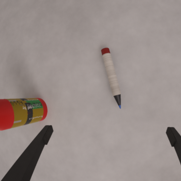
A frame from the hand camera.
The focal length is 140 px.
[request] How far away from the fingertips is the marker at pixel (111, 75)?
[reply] The fingertips are 6.1 inches from the marker at pixel (111, 75).
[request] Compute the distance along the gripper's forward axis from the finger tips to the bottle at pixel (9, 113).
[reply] 2.7 inches forward.
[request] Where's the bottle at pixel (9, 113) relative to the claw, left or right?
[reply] Should be left.
